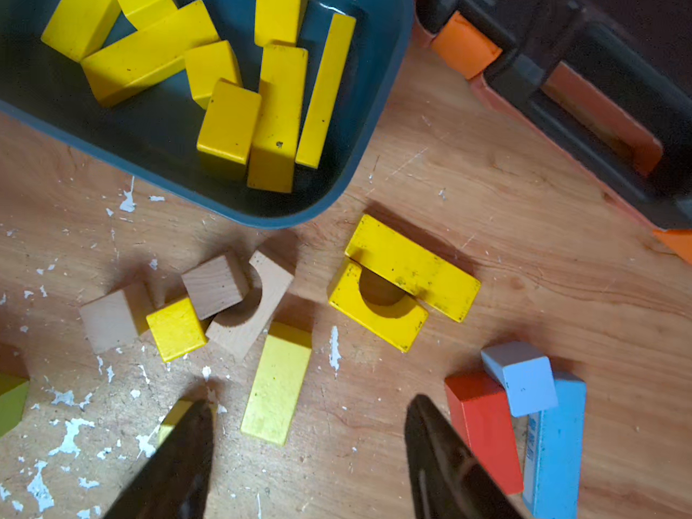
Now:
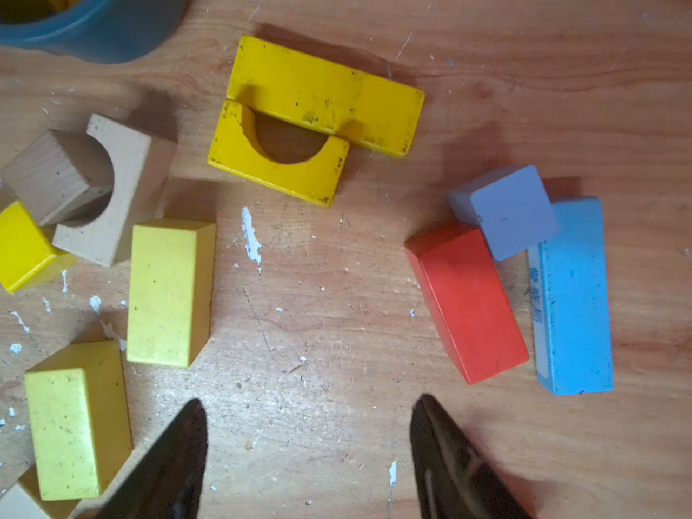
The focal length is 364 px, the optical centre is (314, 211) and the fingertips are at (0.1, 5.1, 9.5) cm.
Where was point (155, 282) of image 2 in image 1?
[274, 379]
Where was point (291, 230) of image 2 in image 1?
[365, 351]
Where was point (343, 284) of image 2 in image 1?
[394, 399]
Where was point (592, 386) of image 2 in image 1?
[561, 516]
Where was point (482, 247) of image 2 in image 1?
[505, 405]
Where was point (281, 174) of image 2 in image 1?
[379, 324]
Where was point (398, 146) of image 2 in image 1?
[456, 315]
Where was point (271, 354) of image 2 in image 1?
[331, 440]
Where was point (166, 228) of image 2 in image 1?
[291, 343]
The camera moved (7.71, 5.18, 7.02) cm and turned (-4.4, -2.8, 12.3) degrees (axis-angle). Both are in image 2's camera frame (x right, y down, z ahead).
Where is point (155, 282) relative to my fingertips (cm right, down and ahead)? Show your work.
In image 1: (274, 379)
Lens distortion: small
Corrected for the turn = (274, 379) rotated by (4.4, 2.8, -12.3) degrees = (325, 349)
Shift in x = 325 − 155 = 170 px
Pixels from centre = 325 − 314 = 11 px
Depth = (focal length × move right − pixels from centre × move ahead) / shift = (364 × 7.71 − 11 × 7.02) / 170 = (2806.44 − 77.22) / 170 = 2729.22 / 170 = 16.1 cm
Right of the camera ≈ -7.0 cm
Down from the camera ≈ 2.9 cm
Offset = (right, down, depth) − fingertips = (-7.0, 2.9, 16.1) − (0.1, 5.1, 9.5) = (-7.1, -2.2, 6.6) cm
Between the fingers? no
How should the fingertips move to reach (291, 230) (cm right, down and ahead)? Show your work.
In image 1: (365, 351)
Lens distortion: small
Corrected for the turn = (365, 351) rotated by (4.4, 2.8, -12.3) degrees = (407, 306)
Shift in x = 407 − 291 = 116 px
Pixels from centre = 407 − 314 = 93 px
Depth = (focal length × move right − pixels from centre × move ahead) / shift = (364 × 7.71 − 93 × 7.02) / 116 = (2806.44 − 652.86) / 116 = 2153.58 / 116 = 18.6 cm
Right of the camera = (x − centre x) × depth / focal length = (291 − 314) × 18.6 / 364 = -1.2 cm
Down from the camera = (y − centre y) × depth / focal length = (230 − 211) × 18.6 / 364 = 1.0 cm
Offset = (right, down, depth) − fingertips = (-1.2, 1.0, 18.6) − (0.1, 5.1, 9.5) = (-1.3, -4.1, 9.1) cm
Between the fingers? no
